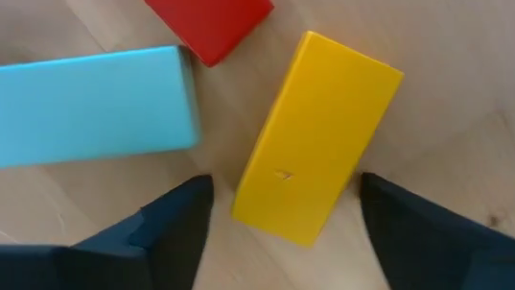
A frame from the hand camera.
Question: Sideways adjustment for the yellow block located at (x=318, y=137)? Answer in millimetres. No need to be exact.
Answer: 9 right

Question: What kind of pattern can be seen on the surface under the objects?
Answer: The surface has a light wood-grain pattern.

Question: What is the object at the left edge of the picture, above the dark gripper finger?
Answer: It is a light blue rectangular block.

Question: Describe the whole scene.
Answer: A yellow block lies between the two dark fingers of a gripper on a light wooden surface. A light blue block is to its left, and part of a red block shows at the top edge.

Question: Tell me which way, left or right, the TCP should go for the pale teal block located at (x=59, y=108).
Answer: left

